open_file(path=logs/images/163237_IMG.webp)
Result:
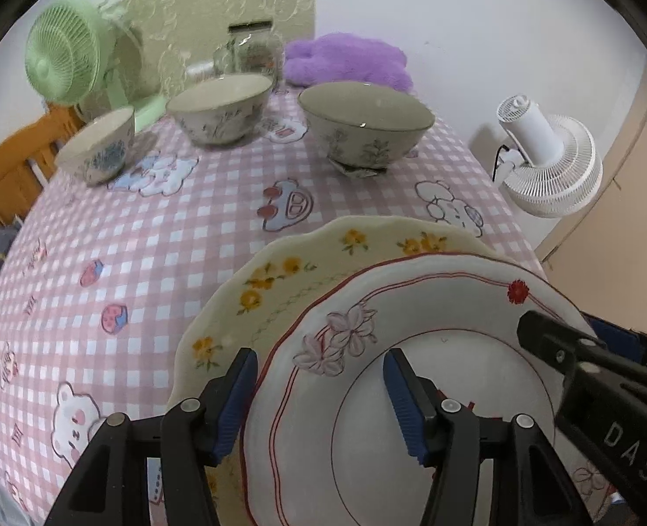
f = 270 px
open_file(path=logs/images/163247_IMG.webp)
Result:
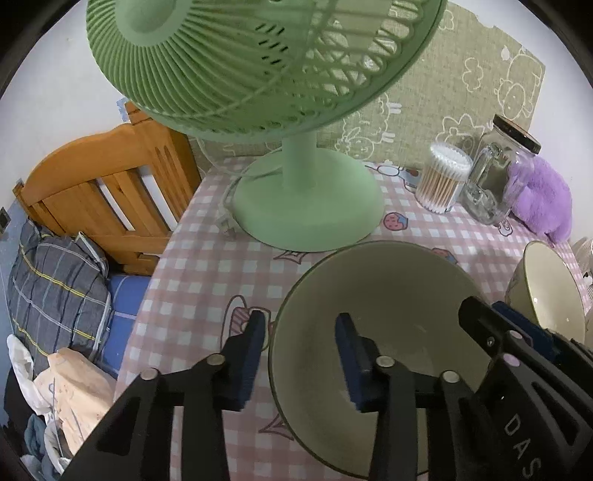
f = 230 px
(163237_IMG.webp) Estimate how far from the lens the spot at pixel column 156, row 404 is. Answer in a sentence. From the look of it, the spot at pixel column 156, row 404 is 5.1 inches from the camera.
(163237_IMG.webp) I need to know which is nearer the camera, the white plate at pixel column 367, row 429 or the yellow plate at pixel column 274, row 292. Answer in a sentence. For the white plate at pixel column 367, row 429 versus the yellow plate at pixel column 274, row 292, closer to the camera is the white plate.
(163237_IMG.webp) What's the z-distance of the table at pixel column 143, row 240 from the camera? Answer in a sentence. Relative to the camera, the table at pixel column 143, row 240 sits at a depth of 8.0 inches.
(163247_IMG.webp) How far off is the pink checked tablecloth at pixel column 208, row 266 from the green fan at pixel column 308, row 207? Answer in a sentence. The vector from the green fan at pixel column 308, row 207 to the pink checked tablecloth at pixel column 208, row 266 has a length of 4.4 inches.
